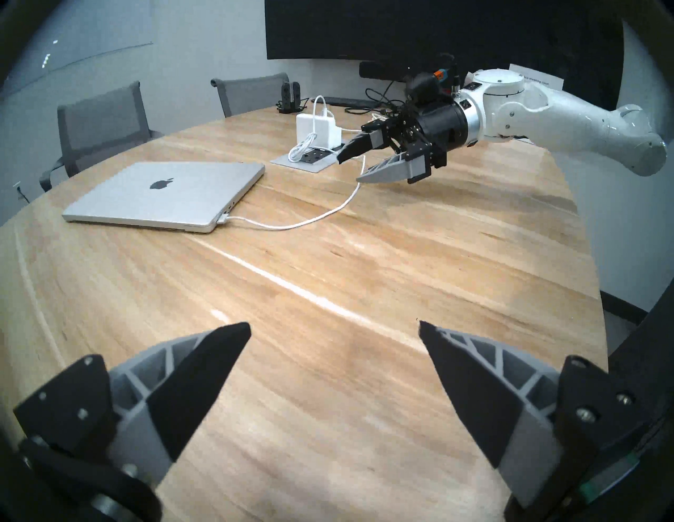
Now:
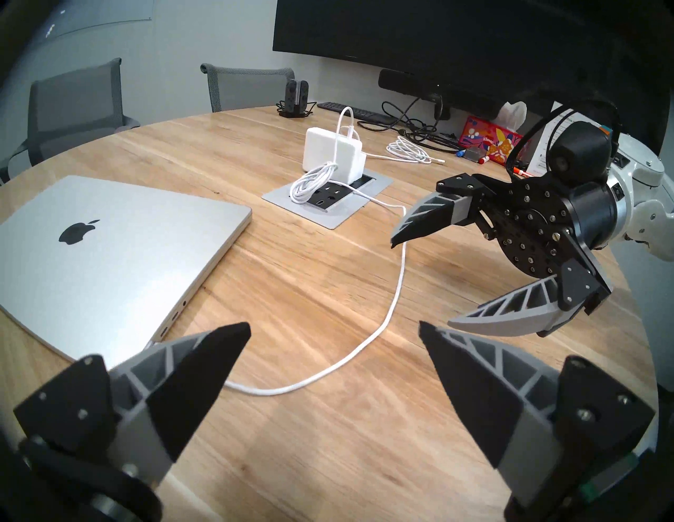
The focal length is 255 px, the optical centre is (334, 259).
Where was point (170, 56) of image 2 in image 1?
[177, 75]
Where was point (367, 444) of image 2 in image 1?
[326, 243]
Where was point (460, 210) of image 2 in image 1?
[376, 139]
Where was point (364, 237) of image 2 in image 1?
[338, 175]
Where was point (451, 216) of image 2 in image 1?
[371, 143]
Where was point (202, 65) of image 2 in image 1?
[212, 80]
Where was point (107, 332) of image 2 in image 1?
[196, 212]
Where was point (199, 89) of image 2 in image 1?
[208, 102]
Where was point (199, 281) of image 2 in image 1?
[238, 197]
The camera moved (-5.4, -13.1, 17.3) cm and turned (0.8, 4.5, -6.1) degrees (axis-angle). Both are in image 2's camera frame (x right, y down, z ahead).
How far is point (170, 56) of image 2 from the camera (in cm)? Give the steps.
Match in image 1: (177, 75)
Lens distortion: too large to triangulate
Depth by eye ≈ 144.8 cm
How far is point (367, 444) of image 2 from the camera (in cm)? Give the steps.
Match in image 1: (326, 243)
Lens distortion: too large to triangulate
Depth by eye ≈ 14.5 cm
